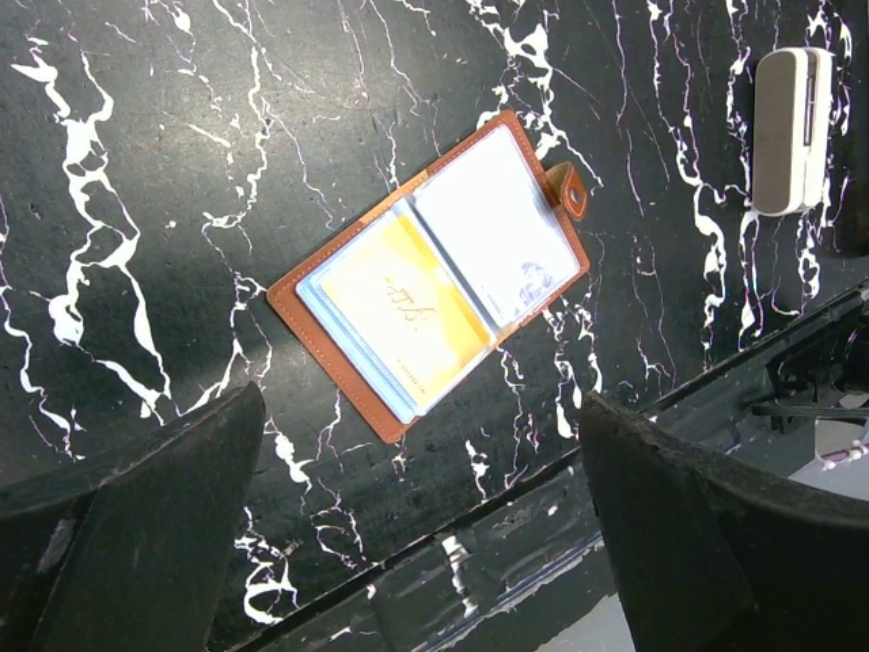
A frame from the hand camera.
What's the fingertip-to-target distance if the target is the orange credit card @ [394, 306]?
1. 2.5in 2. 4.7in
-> 2.
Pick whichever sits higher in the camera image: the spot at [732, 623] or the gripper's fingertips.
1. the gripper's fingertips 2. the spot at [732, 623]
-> 1.
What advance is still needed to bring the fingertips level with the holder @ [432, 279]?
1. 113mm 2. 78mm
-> 1.
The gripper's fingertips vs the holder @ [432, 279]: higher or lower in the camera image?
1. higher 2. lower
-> 2.
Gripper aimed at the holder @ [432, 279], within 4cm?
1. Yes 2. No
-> 2.
